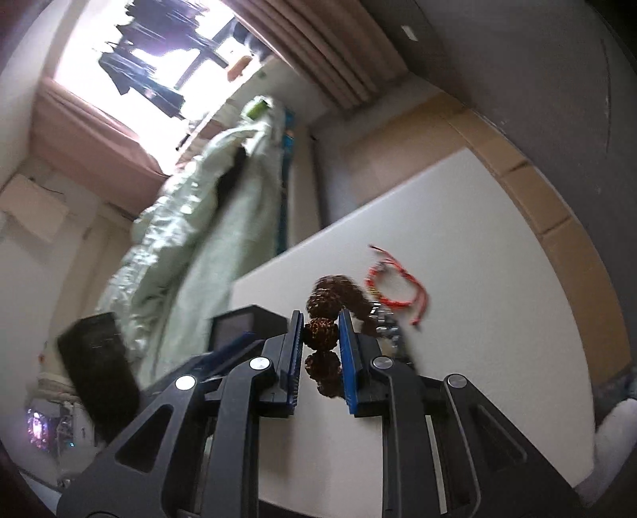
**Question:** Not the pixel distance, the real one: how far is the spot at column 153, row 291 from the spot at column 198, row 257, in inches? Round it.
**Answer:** It's about 14 in.

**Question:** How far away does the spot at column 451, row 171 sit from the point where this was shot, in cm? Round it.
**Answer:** That's 24 cm.

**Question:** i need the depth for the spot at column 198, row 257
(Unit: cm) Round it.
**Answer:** Its depth is about 67 cm.

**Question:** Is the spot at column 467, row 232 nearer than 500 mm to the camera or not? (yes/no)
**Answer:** Yes.

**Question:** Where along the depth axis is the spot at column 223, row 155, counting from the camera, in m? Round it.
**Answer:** Maybe 0.74 m.

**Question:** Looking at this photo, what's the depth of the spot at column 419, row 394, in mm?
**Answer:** Roughly 62 mm from the viewpoint.

